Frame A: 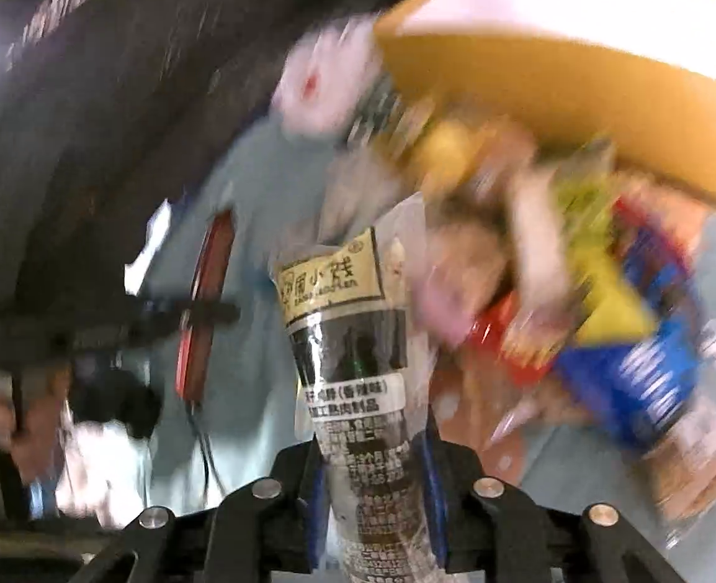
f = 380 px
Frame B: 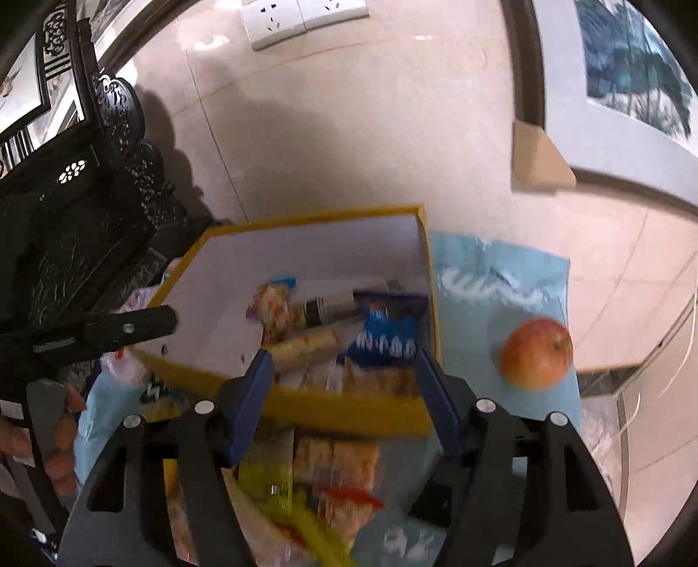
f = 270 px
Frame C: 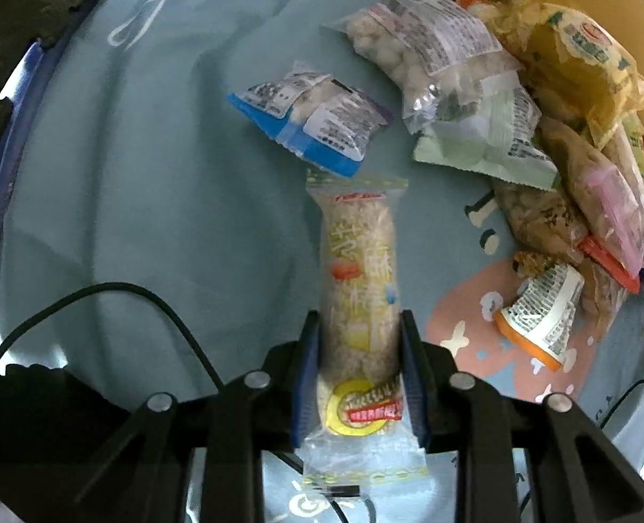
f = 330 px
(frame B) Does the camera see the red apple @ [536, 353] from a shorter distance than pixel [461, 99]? Yep
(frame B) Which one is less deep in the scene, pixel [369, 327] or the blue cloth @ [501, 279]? pixel [369, 327]
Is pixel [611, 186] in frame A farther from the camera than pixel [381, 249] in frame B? Nope
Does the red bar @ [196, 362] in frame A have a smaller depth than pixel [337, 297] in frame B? Yep
